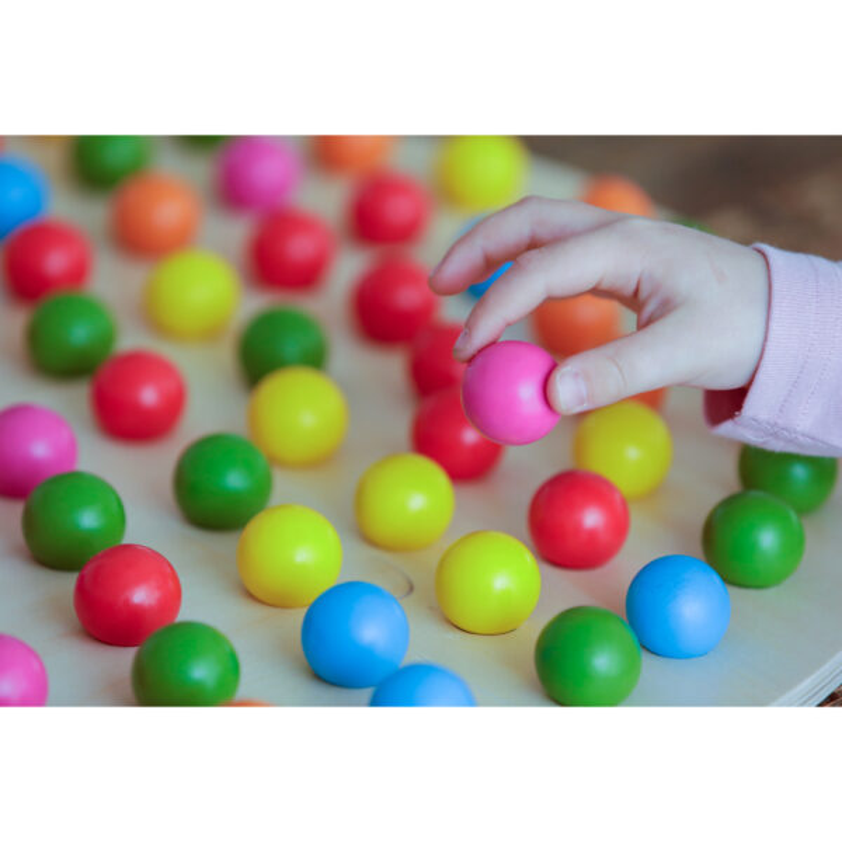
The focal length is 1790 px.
Does the yellow ball located at (288,556) measure wider than 1 centimetre across? Format: JSON

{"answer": true}

Does the pink ball located at (510,393) measure wider than 1 centimetre across? Format: JSON

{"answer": true}

Does the green ball located at (185,667) measure wider than 1 centimetre across? Format: JSON

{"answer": true}

Does the blue ball located at (355,635) measure wider than 4 centimetres across? Format: JSON

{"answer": false}

Does the red ball located at (127,594) measure wider than 1 centimetre across? Format: JSON

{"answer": true}

Determine the distance from the orange ball located at (577,323) to the green ball located at (185,667). Report lengths in cm. Format: JSON

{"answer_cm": 21.3}

